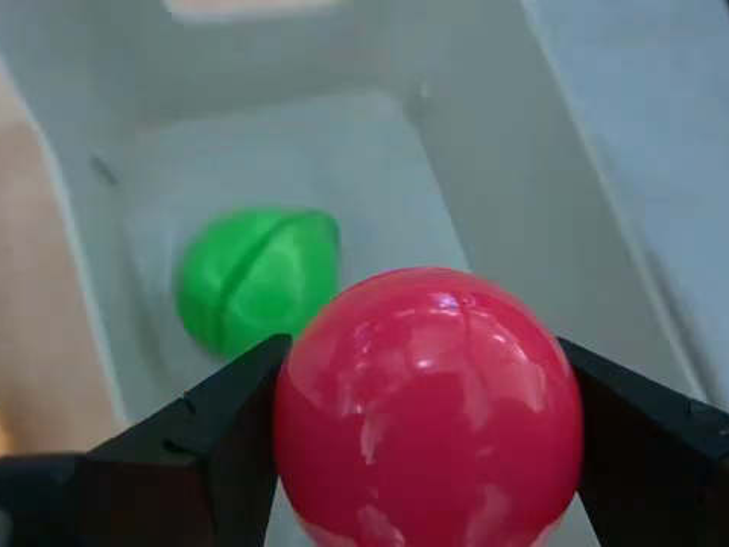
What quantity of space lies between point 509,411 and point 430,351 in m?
0.014

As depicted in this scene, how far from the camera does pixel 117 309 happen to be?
0.166 meters

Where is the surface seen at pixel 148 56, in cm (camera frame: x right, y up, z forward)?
(-7.0, 7.0, 16.1)

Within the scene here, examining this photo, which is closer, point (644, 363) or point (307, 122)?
point (644, 363)

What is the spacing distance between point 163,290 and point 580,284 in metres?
0.141

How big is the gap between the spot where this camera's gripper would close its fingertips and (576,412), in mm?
38

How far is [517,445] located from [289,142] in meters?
0.154

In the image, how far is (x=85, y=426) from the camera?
0.156 meters

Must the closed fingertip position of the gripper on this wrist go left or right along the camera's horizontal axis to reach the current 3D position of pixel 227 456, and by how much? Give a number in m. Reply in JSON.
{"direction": "left", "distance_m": 0.033}

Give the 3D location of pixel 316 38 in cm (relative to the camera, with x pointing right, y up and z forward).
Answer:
(-1.7, 8.4, 17.7)

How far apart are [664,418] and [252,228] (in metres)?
0.111

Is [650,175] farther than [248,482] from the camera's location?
Yes

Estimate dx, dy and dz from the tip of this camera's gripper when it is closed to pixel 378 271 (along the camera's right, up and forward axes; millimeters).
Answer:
(-8, 21, 80)

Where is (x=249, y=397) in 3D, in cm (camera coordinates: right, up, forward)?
(-1.8, -1.9, 7.7)

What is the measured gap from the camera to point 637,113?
224 millimetres

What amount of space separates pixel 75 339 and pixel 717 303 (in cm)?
24.7

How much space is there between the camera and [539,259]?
0.175 m

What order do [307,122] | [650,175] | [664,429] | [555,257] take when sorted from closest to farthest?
1. [664,429]
2. [555,257]
3. [307,122]
4. [650,175]

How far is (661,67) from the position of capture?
0.234 m

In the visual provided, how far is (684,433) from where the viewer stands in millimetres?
64

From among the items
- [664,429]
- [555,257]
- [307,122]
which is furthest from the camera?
[307,122]

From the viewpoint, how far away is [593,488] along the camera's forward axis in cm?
8.5

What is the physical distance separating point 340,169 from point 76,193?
9.4 cm

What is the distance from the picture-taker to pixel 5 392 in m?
0.153

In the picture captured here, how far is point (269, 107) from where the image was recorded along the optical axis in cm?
19.4

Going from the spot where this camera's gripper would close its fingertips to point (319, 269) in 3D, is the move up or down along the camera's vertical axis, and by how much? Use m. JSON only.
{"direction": "up", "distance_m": 0.021}

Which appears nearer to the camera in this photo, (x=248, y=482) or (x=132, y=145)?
(x=248, y=482)
